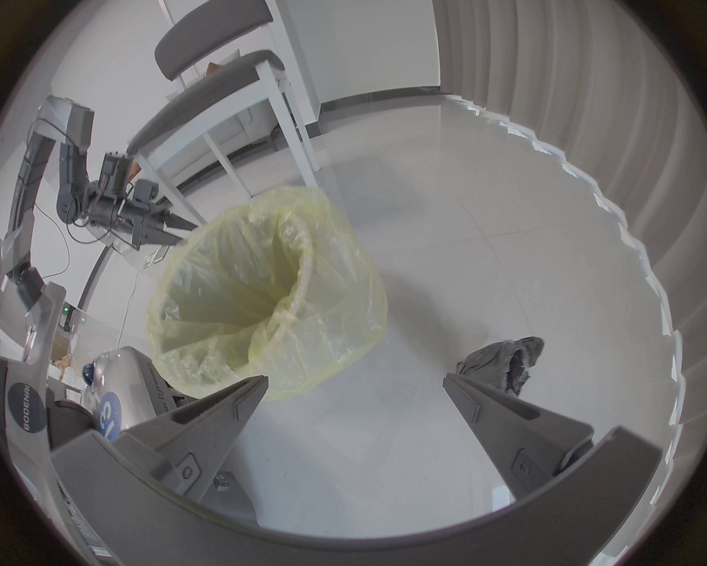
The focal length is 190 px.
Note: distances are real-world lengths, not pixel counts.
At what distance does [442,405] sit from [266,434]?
1.086ft

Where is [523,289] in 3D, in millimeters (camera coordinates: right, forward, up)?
(363, 327, -12)

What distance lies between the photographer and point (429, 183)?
1.802 ft

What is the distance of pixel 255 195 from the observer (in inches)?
31.19

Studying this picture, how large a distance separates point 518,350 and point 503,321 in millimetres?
195

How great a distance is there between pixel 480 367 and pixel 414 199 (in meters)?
0.48

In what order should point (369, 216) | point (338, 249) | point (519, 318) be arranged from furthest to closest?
point (369, 216)
point (519, 318)
point (338, 249)

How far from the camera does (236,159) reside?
4.093ft

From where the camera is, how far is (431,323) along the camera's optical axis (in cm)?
34.4

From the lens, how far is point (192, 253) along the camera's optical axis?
0.703ft

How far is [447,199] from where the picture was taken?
0.50 metres

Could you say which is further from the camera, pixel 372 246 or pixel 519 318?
pixel 372 246

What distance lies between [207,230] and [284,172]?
2.540 feet

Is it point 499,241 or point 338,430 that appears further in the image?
point 499,241

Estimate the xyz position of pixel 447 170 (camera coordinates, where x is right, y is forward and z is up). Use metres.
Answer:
(0.330, 0.574, 0.400)

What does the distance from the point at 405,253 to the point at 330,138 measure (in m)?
0.97

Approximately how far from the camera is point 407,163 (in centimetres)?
63.6

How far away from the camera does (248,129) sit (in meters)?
0.85

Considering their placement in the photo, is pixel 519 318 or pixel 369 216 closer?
pixel 519 318

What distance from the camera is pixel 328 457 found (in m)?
0.26

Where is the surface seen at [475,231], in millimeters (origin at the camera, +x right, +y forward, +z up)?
(308, 423, 131)

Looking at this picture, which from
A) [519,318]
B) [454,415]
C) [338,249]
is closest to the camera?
[338,249]

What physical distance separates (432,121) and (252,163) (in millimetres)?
1166
